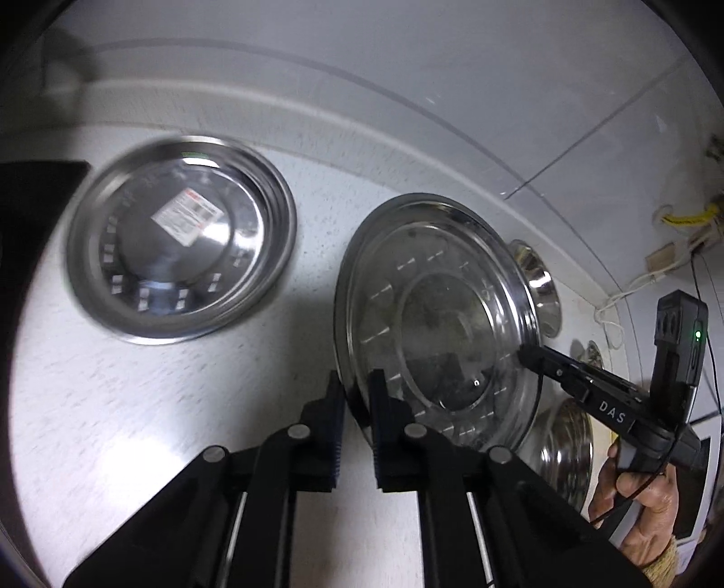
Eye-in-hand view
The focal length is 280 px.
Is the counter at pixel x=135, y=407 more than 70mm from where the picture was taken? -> Yes.
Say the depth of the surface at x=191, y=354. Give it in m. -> 0.138
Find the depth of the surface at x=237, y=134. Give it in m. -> 0.193
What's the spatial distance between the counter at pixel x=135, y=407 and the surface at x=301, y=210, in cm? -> 18.1
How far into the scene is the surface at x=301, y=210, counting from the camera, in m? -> 0.206
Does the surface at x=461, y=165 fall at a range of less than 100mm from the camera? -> No.
